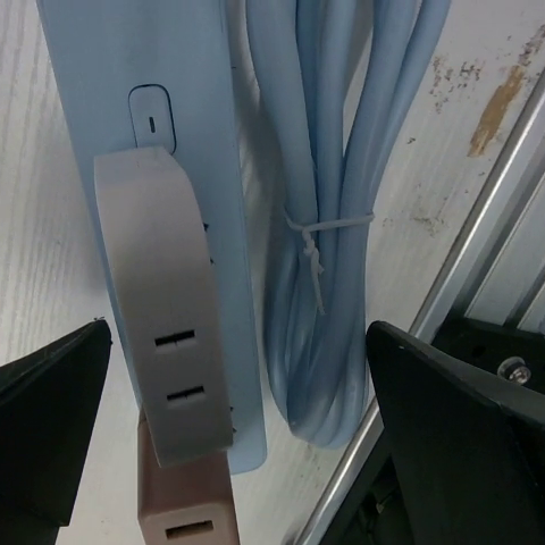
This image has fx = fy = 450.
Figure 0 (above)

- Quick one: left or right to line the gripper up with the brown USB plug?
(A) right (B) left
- (B)
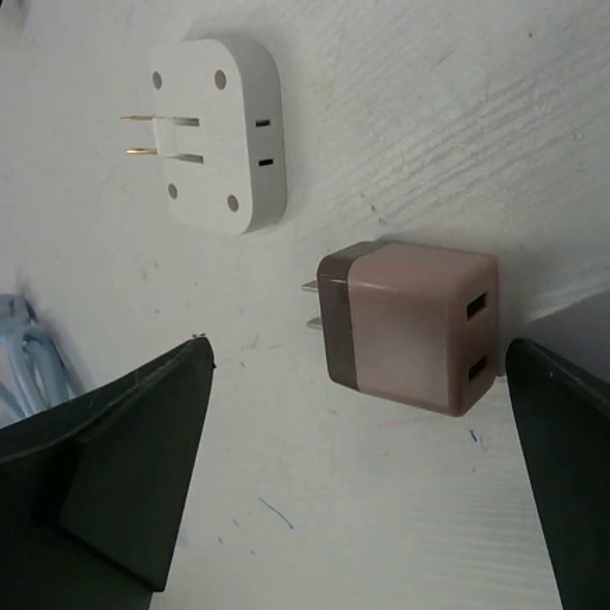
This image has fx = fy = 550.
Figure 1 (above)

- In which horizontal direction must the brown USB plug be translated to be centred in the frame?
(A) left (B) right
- (A)
